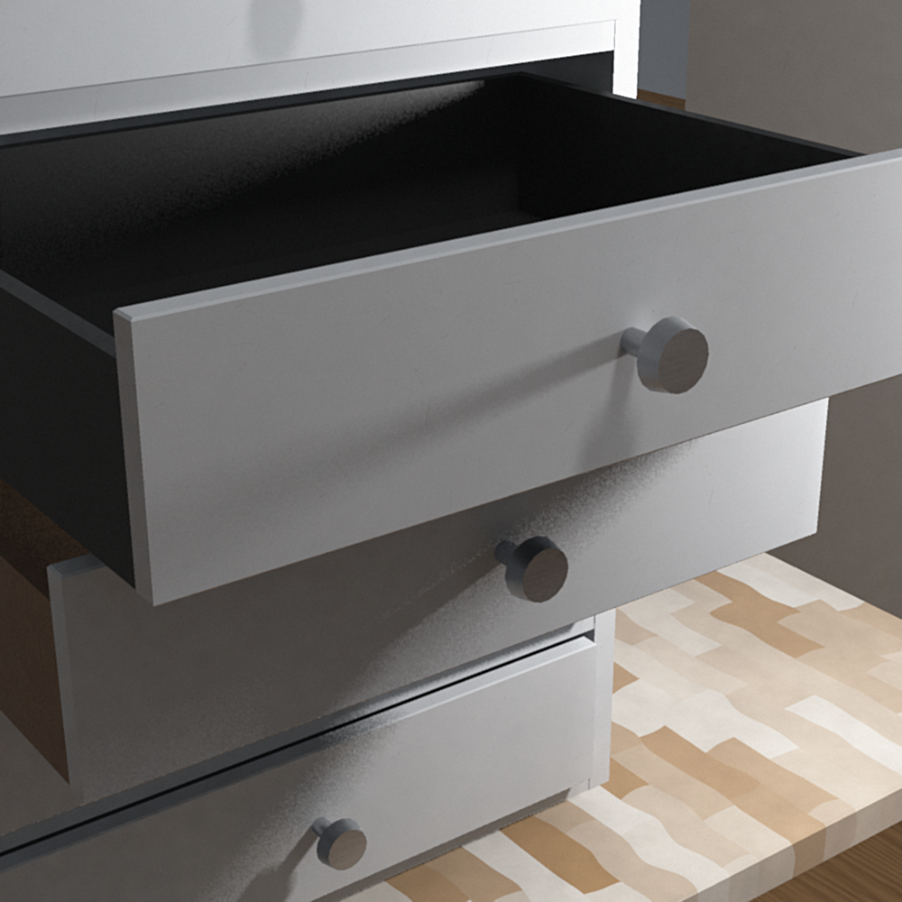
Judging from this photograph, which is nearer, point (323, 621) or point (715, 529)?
point (323, 621)

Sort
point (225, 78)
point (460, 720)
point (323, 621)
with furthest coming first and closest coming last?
point (460, 720) > point (225, 78) > point (323, 621)

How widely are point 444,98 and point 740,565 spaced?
22.62 inches

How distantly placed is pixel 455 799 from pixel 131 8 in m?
0.488

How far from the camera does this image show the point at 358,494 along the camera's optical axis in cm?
56.6

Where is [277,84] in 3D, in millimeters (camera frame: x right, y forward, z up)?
(-79, 779, 167)

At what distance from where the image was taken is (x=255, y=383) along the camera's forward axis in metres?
0.528

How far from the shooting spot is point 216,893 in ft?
2.940

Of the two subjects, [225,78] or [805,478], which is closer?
[225,78]

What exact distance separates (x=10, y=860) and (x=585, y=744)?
0.363 m

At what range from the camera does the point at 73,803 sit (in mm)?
823

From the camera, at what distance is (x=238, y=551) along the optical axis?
0.544 m

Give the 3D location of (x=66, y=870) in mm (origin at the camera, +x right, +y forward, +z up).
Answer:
(-187, 834, -204)

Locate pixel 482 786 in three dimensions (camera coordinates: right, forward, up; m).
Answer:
(0.018, 0.991, -0.194)

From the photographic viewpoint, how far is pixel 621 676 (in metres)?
1.195

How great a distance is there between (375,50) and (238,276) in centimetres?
13.0

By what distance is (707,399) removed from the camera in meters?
0.653

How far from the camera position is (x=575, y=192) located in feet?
3.000

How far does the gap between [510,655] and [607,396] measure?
15.46 inches

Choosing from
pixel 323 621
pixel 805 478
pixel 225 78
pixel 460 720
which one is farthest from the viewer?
pixel 460 720

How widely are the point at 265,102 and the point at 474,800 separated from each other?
467 millimetres

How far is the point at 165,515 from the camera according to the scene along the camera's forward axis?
524mm
